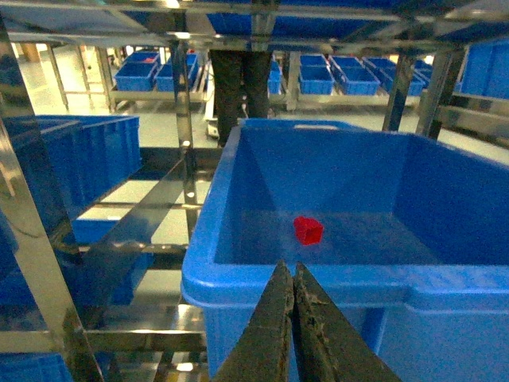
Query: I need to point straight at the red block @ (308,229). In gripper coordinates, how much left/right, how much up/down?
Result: Move the gripper 6.4 centimetres right and 23.5 centimetres down.
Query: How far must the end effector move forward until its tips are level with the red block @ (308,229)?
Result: 34.7 centimetres.
